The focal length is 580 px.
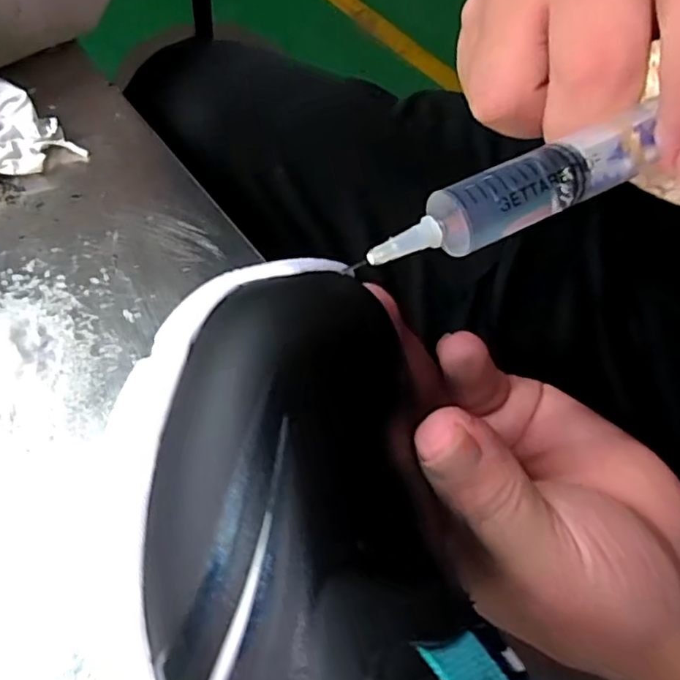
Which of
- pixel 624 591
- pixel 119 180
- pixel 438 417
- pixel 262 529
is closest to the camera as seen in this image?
pixel 262 529

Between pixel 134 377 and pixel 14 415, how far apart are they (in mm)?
148

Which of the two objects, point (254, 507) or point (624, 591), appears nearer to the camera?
point (254, 507)

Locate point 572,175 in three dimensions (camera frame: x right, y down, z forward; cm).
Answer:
(5.3, -3.9, 14.1)

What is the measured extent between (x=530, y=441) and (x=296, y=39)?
4.699 ft

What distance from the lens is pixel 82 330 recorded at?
25.6 centimetres

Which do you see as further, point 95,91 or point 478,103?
point 95,91

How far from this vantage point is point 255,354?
0.380 ft

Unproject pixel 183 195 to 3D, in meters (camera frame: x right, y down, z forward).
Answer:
(-0.083, -0.077, 0.292)

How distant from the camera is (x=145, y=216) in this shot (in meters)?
0.285

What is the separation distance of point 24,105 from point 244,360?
249 mm

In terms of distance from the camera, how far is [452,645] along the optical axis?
0.362 ft

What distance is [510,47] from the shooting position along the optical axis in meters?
0.170

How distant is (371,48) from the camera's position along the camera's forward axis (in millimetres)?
1405

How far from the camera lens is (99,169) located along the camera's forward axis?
0.293 metres

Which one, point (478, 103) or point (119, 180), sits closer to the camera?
point (478, 103)

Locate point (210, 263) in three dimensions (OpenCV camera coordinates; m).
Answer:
(-0.065, -0.039, 0.278)

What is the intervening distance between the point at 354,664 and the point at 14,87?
0.303m

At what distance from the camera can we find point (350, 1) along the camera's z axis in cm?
148.0

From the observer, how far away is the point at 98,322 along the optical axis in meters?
0.258

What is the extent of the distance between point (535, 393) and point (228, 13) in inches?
56.76

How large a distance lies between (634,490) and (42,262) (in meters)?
0.257

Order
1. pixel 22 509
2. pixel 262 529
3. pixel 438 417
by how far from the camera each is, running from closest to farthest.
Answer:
pixel 262 529
pixel 438 417
pixel 22 509
